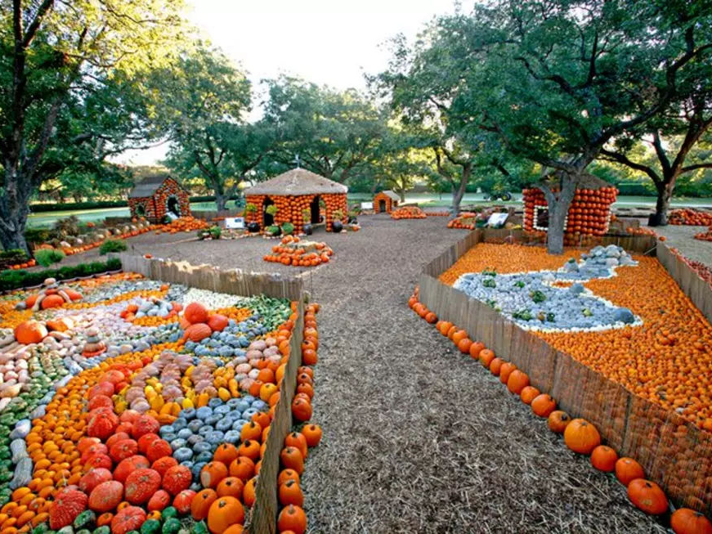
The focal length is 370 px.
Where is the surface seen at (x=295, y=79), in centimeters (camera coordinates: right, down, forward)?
(-505, -1550, 3026)

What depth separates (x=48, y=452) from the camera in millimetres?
3923

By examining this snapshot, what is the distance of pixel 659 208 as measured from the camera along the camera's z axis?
2141cm

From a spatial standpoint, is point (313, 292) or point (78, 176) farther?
point (78, 176)

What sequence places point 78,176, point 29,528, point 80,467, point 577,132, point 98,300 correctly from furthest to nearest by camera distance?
point 78,176 > point 577,132 > point 98,300 > point 80,467 > point 29,528

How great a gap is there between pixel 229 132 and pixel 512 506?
1175 inches

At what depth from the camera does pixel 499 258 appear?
13765mm

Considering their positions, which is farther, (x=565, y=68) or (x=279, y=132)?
(x=279, y=132)

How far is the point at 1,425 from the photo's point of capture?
4.31 meters

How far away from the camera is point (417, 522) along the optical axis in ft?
11.1

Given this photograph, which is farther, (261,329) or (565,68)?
(565,68)

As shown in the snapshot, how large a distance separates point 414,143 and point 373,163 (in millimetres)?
14240

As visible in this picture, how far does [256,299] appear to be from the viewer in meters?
8.70

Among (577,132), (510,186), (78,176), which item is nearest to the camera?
(577,132)

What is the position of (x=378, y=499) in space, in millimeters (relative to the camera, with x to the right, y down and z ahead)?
(213, 2291, 3630)

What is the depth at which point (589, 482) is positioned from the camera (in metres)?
3.82

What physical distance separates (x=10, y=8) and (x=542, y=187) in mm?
20370

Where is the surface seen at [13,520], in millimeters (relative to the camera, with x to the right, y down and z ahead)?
(-2992, 2211, 3124)

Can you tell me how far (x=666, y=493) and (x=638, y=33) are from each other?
526 inches

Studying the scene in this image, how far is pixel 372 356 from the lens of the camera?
21.3ft

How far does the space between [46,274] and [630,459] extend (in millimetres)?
14461

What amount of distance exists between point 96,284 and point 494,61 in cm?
1486

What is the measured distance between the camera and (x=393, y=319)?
26.7ft
